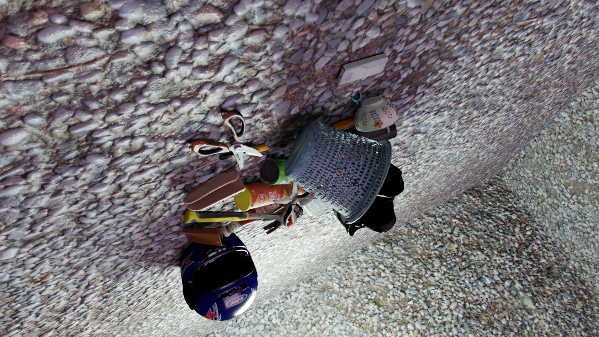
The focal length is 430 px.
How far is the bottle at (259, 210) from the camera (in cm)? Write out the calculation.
Edge pixels: (221, 231), (284, 205)
Physical size across the view ≈ 20.5 cm
Size in the image = √((284 − 221)² + (231 − 205)²) = 68 px
Distance from the camera = focal length × physical size ÷ size in the image = 430 × 20.5 ÷ 68 = 129.6 cm
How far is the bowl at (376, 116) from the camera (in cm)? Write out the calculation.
Edge pixels: (354, 115), (398, 115)
Physical size across the view ≈ 11.2 cm
Size in the image = 398 − 354 = 44 px
Distance from the camera = focal length × physical size ÷ size in the image = 430 × 11.2 ÷ 44 = 109.5 cm
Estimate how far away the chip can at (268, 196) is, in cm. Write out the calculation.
Edge pixels: (236, 205), (300, 187)
Physical size across the view ≈ 18.7 cm
Size in the image = √((300 − 236)² + (205 − 187)²) = 66 px
Distance from the camera = focal length × physical size ÷ size in the image = 430 × 18.7 ÷ 66 = 121.8 cm
